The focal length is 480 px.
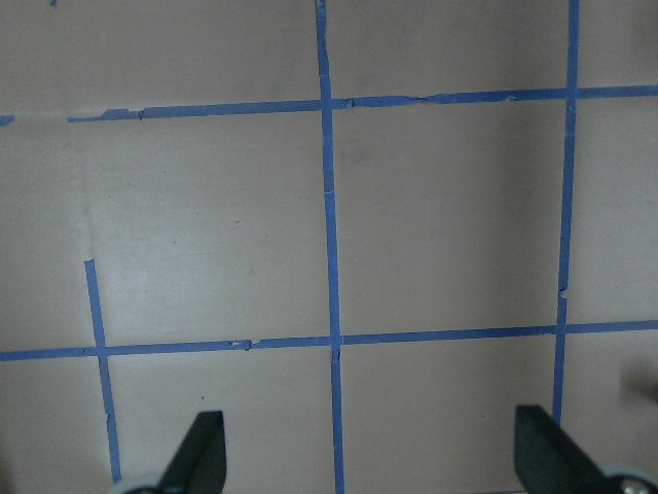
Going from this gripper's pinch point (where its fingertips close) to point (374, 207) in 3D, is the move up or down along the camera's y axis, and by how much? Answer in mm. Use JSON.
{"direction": "up", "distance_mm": 99}

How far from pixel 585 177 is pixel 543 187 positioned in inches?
1.69

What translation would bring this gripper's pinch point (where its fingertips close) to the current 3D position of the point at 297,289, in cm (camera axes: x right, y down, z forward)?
(-4.6, -1.5, 33.9)

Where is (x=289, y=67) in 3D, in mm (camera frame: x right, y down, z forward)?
(-39, -172, 454)

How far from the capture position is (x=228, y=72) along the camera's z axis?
45.4 cm

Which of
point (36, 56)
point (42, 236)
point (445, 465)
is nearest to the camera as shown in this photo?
point (36, 56)

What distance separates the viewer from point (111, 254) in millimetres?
490

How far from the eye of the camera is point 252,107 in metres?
0.461

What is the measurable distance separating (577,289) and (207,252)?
389 millimetres

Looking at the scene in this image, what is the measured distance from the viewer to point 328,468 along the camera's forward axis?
543 millimetres

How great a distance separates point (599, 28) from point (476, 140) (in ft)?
0.498

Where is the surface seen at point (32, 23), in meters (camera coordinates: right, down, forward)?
(-0.279, -0.211, 0.444)

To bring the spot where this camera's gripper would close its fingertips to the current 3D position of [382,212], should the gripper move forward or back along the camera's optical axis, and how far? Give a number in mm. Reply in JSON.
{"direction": "forward", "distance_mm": 323}

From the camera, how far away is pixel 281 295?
1.643 feet

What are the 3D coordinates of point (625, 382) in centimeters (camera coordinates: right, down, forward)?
(32.7, 14.8, 52.6)

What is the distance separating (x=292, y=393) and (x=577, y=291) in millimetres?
323

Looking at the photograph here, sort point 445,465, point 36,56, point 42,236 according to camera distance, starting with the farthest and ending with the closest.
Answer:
point 445,465
point 42,236
point 36,56

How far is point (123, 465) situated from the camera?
53.8 cm

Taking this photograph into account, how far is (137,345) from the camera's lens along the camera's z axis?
51.0 cm

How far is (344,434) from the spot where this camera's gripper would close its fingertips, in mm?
404

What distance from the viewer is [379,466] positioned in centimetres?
54.3

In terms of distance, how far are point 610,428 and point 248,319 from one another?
1.391ft

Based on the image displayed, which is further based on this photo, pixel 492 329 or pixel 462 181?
pixel 492 329

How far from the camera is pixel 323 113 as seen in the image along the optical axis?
18.24 inches

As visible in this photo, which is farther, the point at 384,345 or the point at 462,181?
the point at 384,345

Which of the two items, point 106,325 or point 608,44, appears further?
point 106,325

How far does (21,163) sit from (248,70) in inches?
9.60
